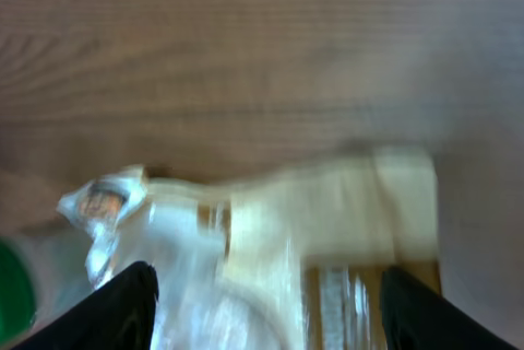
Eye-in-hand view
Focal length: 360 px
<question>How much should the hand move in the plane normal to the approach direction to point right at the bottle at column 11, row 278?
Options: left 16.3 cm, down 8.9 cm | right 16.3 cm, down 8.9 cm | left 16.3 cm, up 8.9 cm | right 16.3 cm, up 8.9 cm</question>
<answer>left 16.3 cm, down 8.9 cm</answer>
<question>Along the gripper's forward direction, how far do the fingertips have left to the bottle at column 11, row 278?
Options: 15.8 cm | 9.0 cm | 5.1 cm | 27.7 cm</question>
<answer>9.0 cm</answer>
